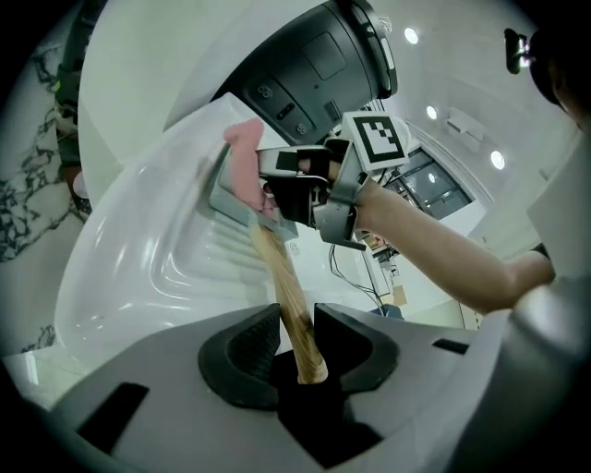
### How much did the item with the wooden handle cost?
Can't tell from the photo.

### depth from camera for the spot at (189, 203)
12.1 cm.

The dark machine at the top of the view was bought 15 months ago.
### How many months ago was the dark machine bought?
It was bought 15 months ago.

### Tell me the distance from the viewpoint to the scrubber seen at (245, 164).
13.7 cm.

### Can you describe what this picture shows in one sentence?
A fisheye view shows black gripper jaws holding a wooden handle over a glossy white basin, while a person's arm with another gripper device holds something soft and pink against a grey item.

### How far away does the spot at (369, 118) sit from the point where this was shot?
11.1 cm.

